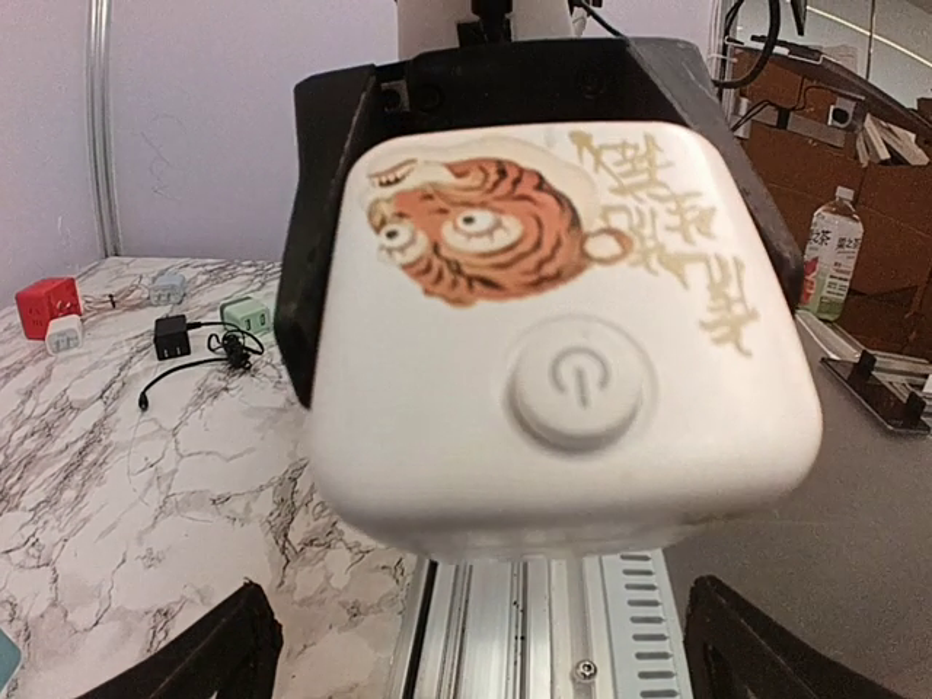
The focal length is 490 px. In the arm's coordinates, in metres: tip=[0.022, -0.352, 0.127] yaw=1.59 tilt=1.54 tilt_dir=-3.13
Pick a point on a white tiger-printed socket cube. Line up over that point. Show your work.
White tiger-printed socket cube: pixel (564, 372)
Where the gripper would land: (479, 615)
Offset right in the picture ≈ 0.003 m
Offset up in the picture ≈ -0.019 m, after correcting for the viewing angle (in raw pixels, the point is above the landing spot)
Picture right, in the arm's axes = (cos(yaw), sin(yaw)) = (cos(1.59), sin(1.59)) = (-0.019, 1.000)
Picture up, in the arm's axes = (-sin(yaw), cos(yaw)) = (-1.000, -0.019)
Move = offset right × picture right + offset up × picture up = 0.003 × (-0.019, 1.000) + (-0.019) × (-1.000, -0.019) = (0.019, 0.003) m
Goal = tip + move = (0.022, -0.352) + (0.019, 0.003) = (0.041, -0.349) m
Length of the move = √(0.019² + 0.003²) = 0.019 m
Lined up to begin with (within 0.02 m)? 0.019 < 0.02, so yes
